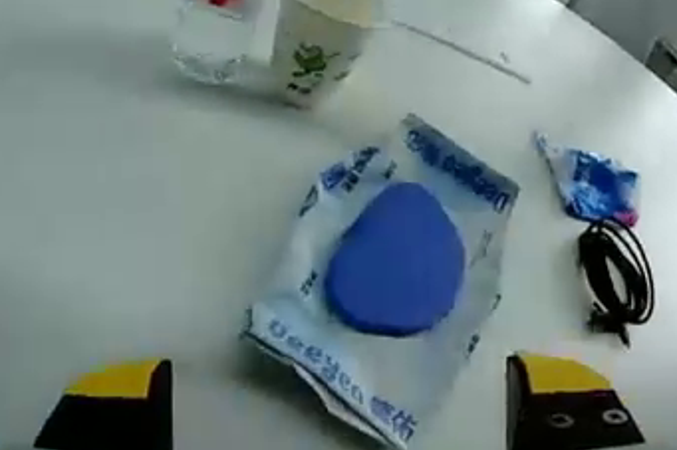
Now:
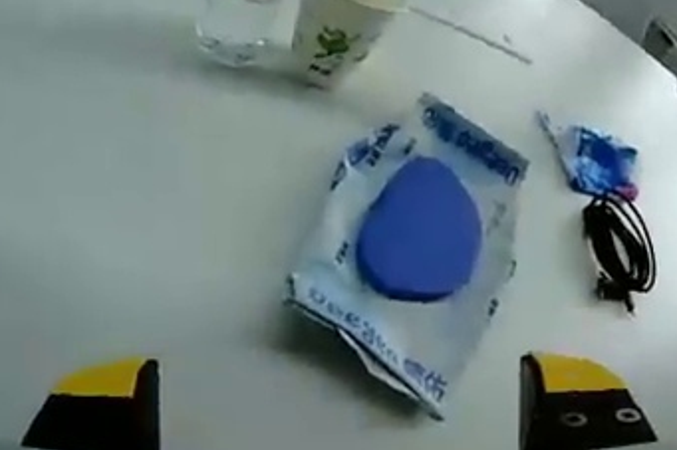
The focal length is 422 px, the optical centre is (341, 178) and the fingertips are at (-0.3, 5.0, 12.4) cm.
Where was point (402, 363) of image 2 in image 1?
[368, 402]
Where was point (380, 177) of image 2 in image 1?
[356, 203]
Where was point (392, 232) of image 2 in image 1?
[365, 262]
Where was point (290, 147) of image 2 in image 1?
[265, 169]
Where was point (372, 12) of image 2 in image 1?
[349, 28]
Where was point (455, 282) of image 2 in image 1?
[434, 315]
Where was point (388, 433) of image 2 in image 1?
out of view
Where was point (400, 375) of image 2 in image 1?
[364, 415]
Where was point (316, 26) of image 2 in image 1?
[292, 43]
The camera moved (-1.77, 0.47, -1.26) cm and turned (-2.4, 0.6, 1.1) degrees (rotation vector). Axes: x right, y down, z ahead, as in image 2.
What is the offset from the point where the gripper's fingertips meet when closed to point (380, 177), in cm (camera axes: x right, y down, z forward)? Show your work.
Same point in image 1: (356, 203)
Lens distortion: small
Without the rotation = (356, 203) rotated by (2.4, -0.6, -1.1) degrees = (352, 185)
Parallax in x = 352 - 380 = -28 px
Pixels from centre = 352 - 341 = 11 px
Depth = (focal length × move right - pixels from centre × move ahead) / parallax = (422 × (-1.77) - 11 × (-1.26)) / (-28) = (-746.94 - (-13.86)) / (-28) = -733.08 / (-28) = 26.2 cm
Right of the camera = (x - centre x) × depth / focal length = (380 - 341) × 26.2 / 422 = 2.4 cm
Down from the camera = (y - centre y) × depth / focal length = (177 - 178) × 26.2 / 422 = -0.1 cm
Offset = (right, down, depth) - fingertips = (2.4, -0.1, 26.2) - (-0.3, 5.0, 12.4) = (2.7, -5.1, 13.8) cm
Between the fingers? no
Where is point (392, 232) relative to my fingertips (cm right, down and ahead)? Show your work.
Same point in image 1: (365, 262)
Lens distortion: small
Without the rotation = (365, 262) rotated by (2.4, -0.6, -1.1) degrees = (362, 243)
Parallax in x = 362 - 392 = -30 px
Pixels from centre = 362 - 341 = 21 px
Depth = (focal length × move right - pixels from centre × move ahead) / parallax = (422 × (-1.77) - 21 × (-1.26)) / (-30) = (-746.94 - (-26.46)) / (-30) = -720.48 / (-30) = 24.0 cm
Right of the camera = (x - centre x) × depth / focal length = (392 - 341) × 24.0 / 422 = 2.9 cm
Down from the camera = (y - centre y) × depth / focal length = (232 - 178) × 24.0 / 422 = 3.1 cm
Offset = (right, down, depth) - fingertips = (2.9, 3.1, 24.0) - (-0.3, 5.0, 12.4) = (3.2, -1.9, 11.6) cm
Between the fingers? no
